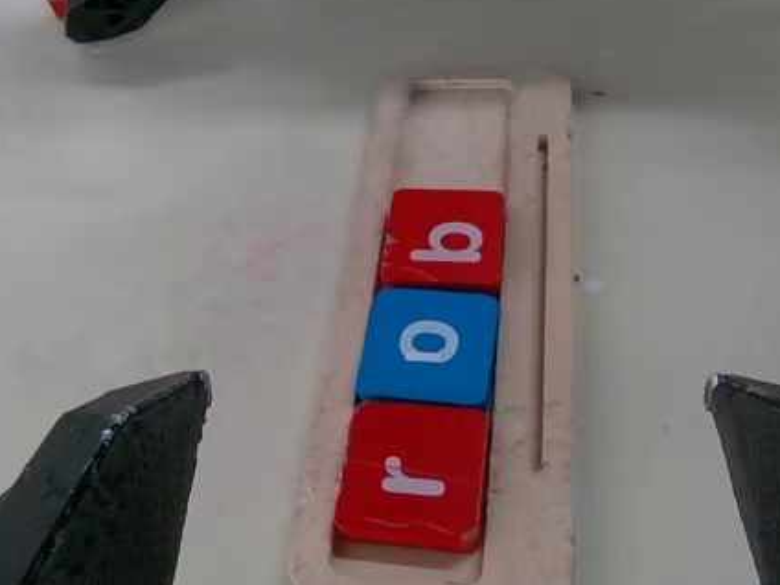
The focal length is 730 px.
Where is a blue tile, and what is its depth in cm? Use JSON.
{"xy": [427, 350], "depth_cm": 17.2}
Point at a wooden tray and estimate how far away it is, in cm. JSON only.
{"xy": [444, 133], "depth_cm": 22.0}
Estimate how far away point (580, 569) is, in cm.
15.0
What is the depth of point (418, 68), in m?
0.238
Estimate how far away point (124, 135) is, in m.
0.235
